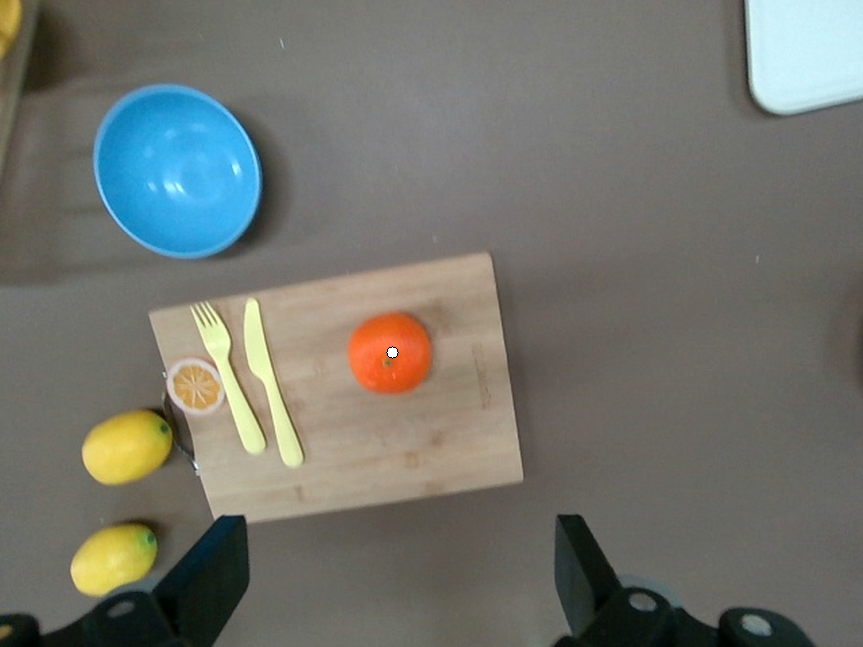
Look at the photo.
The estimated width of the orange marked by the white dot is 0.076 m.
